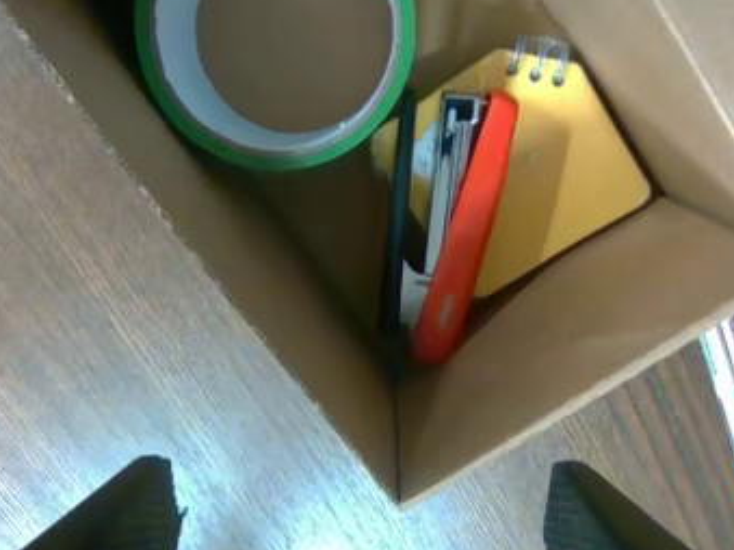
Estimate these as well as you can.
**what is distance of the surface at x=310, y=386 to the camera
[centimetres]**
Around 20.2 cm.

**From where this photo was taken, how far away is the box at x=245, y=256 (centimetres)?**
Around 22.3 cm.

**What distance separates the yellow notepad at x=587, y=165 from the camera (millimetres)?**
Around 262 mm.

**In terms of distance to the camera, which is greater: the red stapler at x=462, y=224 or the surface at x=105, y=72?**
The red stapler at x=462, y=224.

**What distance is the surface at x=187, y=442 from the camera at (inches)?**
Around 12.7 in.

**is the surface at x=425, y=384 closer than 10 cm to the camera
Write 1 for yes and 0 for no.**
0

